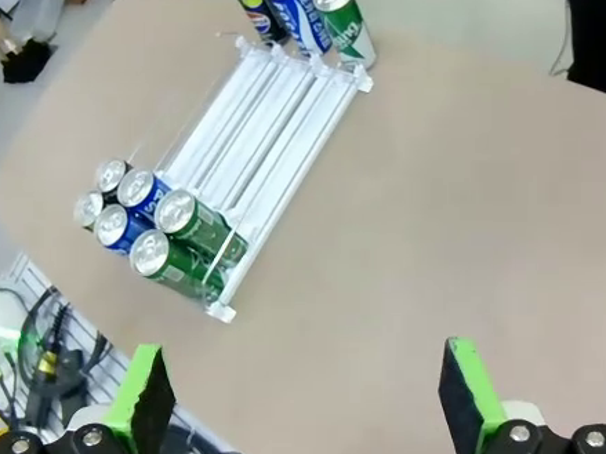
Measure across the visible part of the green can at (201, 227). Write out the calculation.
Real size ~ 4.8 cm
Endpoints: (190, 246), (213, 210)
Size in pixels = sqrt((213 - 190)**2 + (246 - 210)**2) = 43 px
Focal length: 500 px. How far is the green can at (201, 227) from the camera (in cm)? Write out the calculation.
Distance = focal length * real size / size in pixels = 500 * 4.8 / 43 = 55.8 cm
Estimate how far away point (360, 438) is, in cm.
50.0
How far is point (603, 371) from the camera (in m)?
0.44
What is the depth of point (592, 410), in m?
0.43
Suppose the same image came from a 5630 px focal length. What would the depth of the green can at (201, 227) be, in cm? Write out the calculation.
Distance = focal length * real size / size in pixels = 5630 * 4.8 / 43 = 628.5 cm
